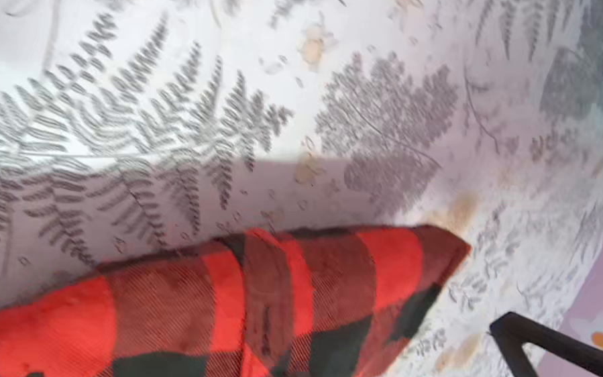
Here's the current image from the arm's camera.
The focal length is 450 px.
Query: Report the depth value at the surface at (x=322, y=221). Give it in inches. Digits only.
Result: 10.7
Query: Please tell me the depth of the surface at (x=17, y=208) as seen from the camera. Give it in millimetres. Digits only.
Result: 142
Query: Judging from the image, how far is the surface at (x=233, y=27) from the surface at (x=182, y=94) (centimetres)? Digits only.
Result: 3.3
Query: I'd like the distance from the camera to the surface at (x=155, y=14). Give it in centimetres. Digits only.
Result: 15.1
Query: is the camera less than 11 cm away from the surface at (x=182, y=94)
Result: no
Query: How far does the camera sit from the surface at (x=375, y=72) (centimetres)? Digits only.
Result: 25.1
